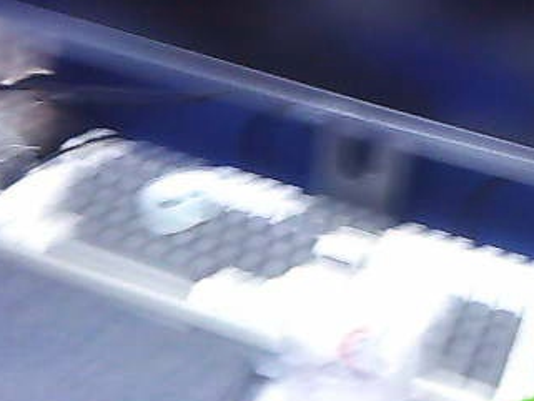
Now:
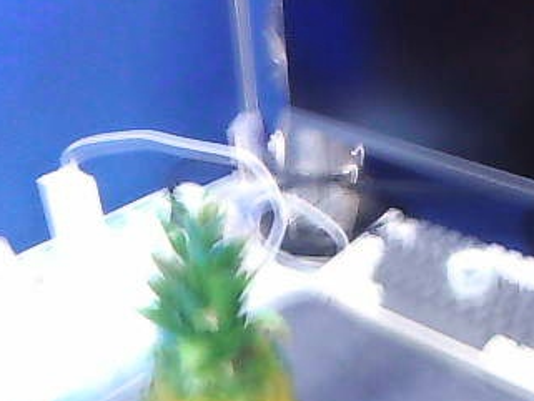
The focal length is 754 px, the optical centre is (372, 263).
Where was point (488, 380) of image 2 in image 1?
[198, 325]
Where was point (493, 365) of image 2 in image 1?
[205, 307]
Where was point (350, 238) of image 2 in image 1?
[32, 165]
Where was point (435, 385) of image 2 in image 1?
[130, 336]
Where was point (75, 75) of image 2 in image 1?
out of view
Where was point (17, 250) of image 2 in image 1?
out of view
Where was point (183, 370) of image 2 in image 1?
out of view
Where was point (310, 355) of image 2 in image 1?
out of view
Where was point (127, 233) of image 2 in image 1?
out of view
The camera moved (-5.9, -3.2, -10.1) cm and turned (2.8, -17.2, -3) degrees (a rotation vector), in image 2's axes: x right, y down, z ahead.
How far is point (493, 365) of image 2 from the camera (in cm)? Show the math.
In image 1: (205, 307)
Lens distortion: small
With the camera's turn undone = (205, 307) rotated by (-2.8, 17.2, 3) degrees = (431, 340)
Shift in x = 431 - 493 = -62 px
Pixels from centre = 431 - 372 = 59 px
Depth = (focal length * move right - pixels from centre * move ahead) / shift = (754 * (-5.9) - 59 * (-10.1)) / (-62) = (-4448.6 - (-595.9)) / (-62) = -3852.7 / (-62) = 62.1 cm
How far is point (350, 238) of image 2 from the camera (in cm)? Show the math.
In image 1: (32, 165)
Lens distortion: small
With the camera's turn undone = (32, 165) rotated by (-2.8, 17.2, 3) degrees = (283, 198)
Shift in x = 283 - 350 = -67 px
Pixels from centre = 283 - 372 = -89 px
Depth = (focal length * move right - pixels from centre * move ahead) / shift = (754 * (-5.9) - (-89) * (-10.1)) / (-67) = (-4448.6 - 898.9) / (-67) = -5347.5 / (-67) = 79.8 cm
